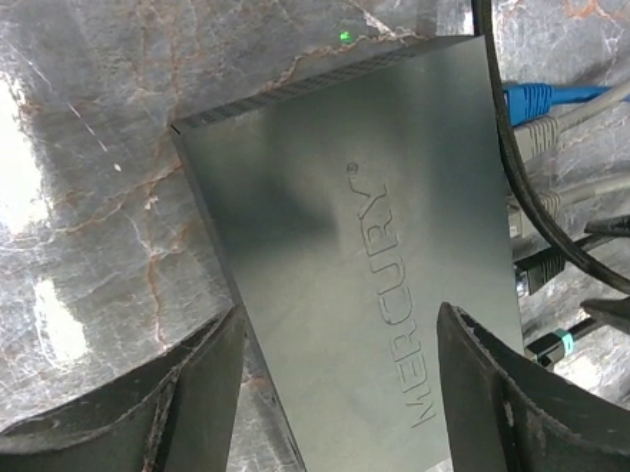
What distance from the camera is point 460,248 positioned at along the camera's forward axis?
7.71 inches

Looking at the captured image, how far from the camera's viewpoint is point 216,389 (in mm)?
117

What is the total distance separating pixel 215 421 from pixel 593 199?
0.202 metres

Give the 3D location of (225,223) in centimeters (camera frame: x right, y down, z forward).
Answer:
(-2.5, -0.3, 16.2)

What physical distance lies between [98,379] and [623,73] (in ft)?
0.780

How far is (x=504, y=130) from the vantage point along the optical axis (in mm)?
189

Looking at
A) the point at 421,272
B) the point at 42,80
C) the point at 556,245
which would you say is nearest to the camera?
the point at 42,80

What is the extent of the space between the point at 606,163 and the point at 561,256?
5.0cm

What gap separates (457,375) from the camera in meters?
0.123

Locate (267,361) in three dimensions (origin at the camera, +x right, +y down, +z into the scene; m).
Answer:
(-0.015, 0.040, 0.181)

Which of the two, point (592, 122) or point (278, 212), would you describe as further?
point (592, 122)

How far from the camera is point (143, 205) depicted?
0.179 m

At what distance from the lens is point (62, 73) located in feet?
0.526

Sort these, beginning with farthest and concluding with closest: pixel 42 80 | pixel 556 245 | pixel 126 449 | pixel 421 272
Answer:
pixel 556 245
pixel 421 272
pixel 42 80
pixel 126 449

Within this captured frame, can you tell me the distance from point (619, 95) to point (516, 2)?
2.30 inches

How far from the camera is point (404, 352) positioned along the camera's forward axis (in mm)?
201

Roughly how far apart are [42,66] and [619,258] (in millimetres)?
253

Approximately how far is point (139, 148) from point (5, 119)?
1.41 inches

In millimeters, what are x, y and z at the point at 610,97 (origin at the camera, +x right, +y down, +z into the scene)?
(117, -55, 216)

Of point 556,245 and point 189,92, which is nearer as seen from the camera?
point 189,92

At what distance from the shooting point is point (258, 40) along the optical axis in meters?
0.176

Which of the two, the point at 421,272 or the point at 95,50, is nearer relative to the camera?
the point at 95,50

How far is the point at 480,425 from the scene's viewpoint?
10.2 cm
